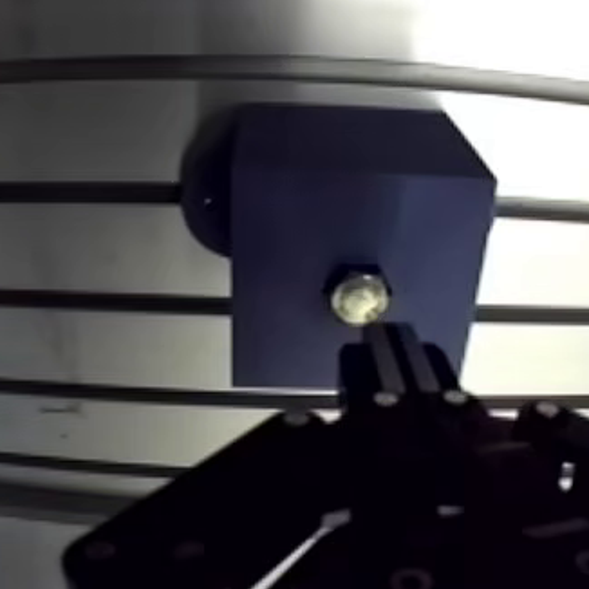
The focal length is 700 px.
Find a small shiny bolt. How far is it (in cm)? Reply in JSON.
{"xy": [360, 299], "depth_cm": 19.7}
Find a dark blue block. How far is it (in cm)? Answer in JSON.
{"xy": [364, 183], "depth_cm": 18.8}
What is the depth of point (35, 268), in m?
0.283
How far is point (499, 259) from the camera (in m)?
0.275
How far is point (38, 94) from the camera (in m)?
0.246
